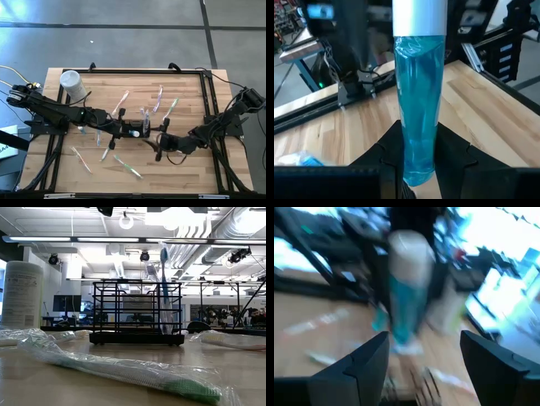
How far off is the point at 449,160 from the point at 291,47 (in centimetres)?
181.5

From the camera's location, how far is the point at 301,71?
1526 millimetres

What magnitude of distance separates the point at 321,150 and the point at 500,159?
411 millimetres

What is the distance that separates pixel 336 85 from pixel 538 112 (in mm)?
653

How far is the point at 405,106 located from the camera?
0.258 ft

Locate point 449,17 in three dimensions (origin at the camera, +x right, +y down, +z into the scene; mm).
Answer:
(40, -77, 170)

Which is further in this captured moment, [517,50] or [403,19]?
[517,50]

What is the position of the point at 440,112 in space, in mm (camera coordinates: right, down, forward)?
(83, 34, 449)

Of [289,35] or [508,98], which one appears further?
[289,35]

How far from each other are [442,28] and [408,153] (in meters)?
0.058

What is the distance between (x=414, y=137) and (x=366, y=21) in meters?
0.102

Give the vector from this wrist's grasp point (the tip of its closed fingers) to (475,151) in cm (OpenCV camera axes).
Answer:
(2.0, 0.0, -4.1)

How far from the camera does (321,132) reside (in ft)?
1.674

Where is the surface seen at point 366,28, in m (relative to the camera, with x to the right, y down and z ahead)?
(-0.031, -0.054, 0.136)

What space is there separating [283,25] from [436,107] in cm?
548.0

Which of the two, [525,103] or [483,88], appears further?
[483,88]

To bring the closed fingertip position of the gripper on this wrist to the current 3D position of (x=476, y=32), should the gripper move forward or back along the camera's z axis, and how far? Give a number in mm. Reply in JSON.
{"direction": "forward", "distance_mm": 88}

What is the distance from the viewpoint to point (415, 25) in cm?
6.7

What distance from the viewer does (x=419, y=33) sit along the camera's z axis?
0.223 feet

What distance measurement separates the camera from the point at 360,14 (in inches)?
5.41

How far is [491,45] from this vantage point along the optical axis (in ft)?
2.048

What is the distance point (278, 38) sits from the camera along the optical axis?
4.420 meters

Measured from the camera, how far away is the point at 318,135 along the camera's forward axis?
1.657 feet

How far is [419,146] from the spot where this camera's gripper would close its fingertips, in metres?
0.026

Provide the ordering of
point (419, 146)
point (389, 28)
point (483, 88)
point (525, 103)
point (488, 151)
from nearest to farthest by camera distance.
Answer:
point (419, 146)
point (389, 28)
point (488, 151)
point (525, 103)
point (483, 88)

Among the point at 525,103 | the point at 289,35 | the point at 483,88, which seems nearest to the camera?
the point at 525,103

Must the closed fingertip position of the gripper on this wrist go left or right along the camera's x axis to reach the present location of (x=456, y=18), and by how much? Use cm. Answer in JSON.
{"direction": "right", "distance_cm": 4.1}
